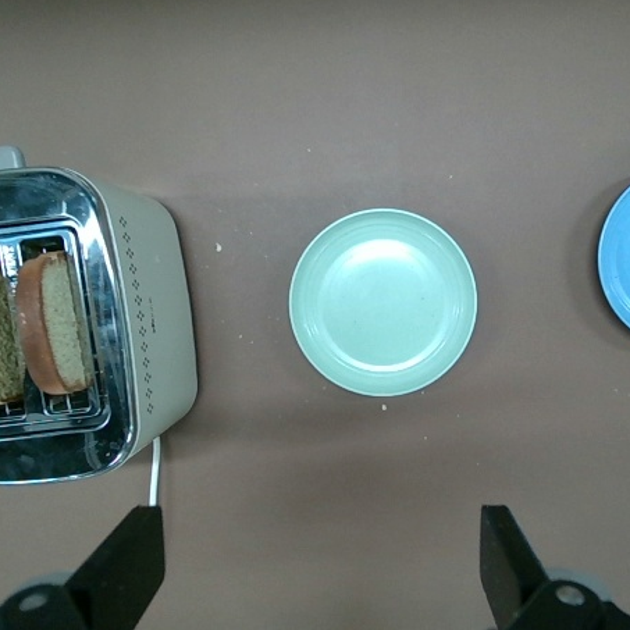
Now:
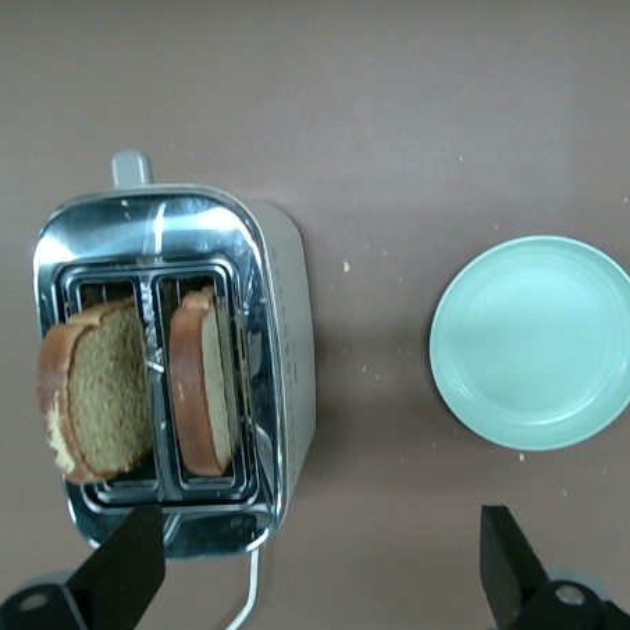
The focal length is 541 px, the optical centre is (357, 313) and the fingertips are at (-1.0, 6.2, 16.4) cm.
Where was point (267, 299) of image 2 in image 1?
[109, 253]
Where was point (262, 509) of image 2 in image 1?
[114, 430]
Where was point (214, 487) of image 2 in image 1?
[74, 415]
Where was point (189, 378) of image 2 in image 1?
[30, 307]
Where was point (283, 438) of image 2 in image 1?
[130, 370]
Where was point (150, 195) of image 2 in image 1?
[10, 174]
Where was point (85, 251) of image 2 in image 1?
out of view
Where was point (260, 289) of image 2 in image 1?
[102, 245]
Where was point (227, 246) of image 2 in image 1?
[72, 211]
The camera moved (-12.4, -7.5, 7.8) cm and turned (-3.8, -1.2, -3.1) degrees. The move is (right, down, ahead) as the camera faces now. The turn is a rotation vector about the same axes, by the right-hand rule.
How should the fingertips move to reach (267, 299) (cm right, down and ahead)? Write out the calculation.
In image 1: (109, 253)
Lens distortion: small
Without the rotation = (109, 253) rotated by (3.8, 1.2, 3.1) degrees = (125, 204)
Shift in x = 125 - 267 = -142 px
Pixels from centre = 125 - 357 = -232 px
Depth = (focal length * move right - pixels from centre * move ahead) / shift = (541 * (-12.4) - (-232) * 7.8) / (-142) = (-6708.4 - (-1809.6)) / (-142) = -4898.8 / (-142) = 34.5 cm
Right of the camera = (x - centre x) * depth / focal length = (267 - 357) * 34.5 / 541 = -5.7 cm
Down from the camera = (y - centre y) * depth / focal length = (299 - 313) * 34.5 / 541 = -0.9 cm
From the fingertips = (right, down, depth) - fingertips = (-5.7, -0.9, 34.5) - (-1.0, 6.2, 16.4) = (-4.7, -7.1, 18.1) cm
Between the fingers? no
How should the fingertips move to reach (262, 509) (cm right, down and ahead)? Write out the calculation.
In image 1: (114, 430)
Lens distortion: small
Without the rotation = (114, 430) rotated by (3.8, 1.2, 3.1) degrees = (125, 379)
Shift in x = 125 - 262 = -137 px
Pixels from centre = 125 - 357 = -232 px
Depth = (focal length * move right - pixels from centre * move ahead) / shift = (541 * (-12.4) - (-232) * 7.8) / (-137) = (-6708.4 - (-1809.6)) / (-137) = -4898.8 / (-137) = 35.8 cm
Right of the camera ≈ -6.4 cm
Down from the camera ≈ 13.1 cm
From the fingertips = (right, down, depth) - fingertips = (-6.4, 13.1, 35.8) - (-1.0, 6.2, 16.4) = (-5.4, 6.9, 19.4) cm
Between the fingers? no
